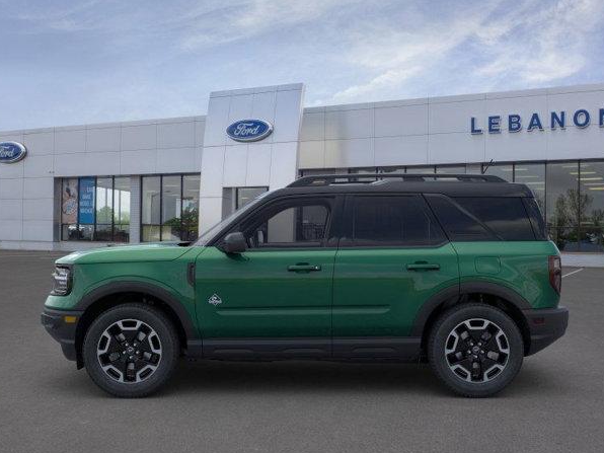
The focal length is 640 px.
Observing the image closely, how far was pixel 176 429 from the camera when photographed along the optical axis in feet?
14.5

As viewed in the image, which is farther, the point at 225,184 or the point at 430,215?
the point at 225,184

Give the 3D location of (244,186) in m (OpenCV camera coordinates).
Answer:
(-2.30, -1.59, 25.60)

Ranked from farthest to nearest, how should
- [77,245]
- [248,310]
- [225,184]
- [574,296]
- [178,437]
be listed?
[77,245], [225,184], [574,296], [248,310], [178,437]

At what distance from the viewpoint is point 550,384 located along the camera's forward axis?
18.6 ft

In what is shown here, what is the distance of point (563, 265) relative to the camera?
76.7ft

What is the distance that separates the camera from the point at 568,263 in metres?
23.1

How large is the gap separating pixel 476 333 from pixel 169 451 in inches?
104

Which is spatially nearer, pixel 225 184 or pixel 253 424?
pixel 253 424

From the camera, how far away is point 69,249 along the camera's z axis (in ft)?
106

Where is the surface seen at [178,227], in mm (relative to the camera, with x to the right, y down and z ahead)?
(-5703, 46, 29545)

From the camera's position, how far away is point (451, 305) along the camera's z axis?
17.7ft

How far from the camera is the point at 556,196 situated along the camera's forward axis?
23065mm

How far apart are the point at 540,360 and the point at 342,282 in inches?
111

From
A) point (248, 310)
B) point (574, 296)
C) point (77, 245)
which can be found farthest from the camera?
point (77, 245)

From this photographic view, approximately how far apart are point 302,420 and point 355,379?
1366mm

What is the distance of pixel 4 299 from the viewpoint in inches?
473

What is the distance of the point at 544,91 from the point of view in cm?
2269

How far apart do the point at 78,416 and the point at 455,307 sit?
10.1 ft

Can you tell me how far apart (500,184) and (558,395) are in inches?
72.3

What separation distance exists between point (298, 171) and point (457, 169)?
20.8 ft

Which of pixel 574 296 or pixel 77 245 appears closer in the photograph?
pixel 574 296

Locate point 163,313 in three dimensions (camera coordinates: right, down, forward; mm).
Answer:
(-1157, 729, 5340)
